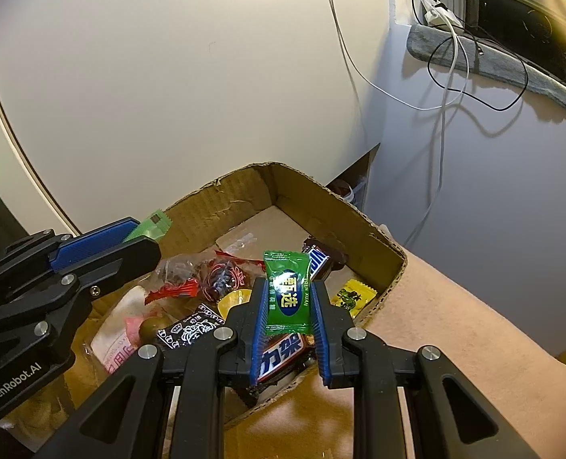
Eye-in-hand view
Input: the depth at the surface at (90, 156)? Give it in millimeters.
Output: 166 millimeters
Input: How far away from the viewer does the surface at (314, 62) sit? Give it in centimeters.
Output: 29.4 centimeters
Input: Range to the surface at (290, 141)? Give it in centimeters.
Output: 35.4 centimeters
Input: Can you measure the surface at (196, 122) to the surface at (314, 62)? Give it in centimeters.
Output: 19.5 centimeters
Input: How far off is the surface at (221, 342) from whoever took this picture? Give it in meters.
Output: 0.072 meters
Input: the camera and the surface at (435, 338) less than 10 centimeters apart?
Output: no
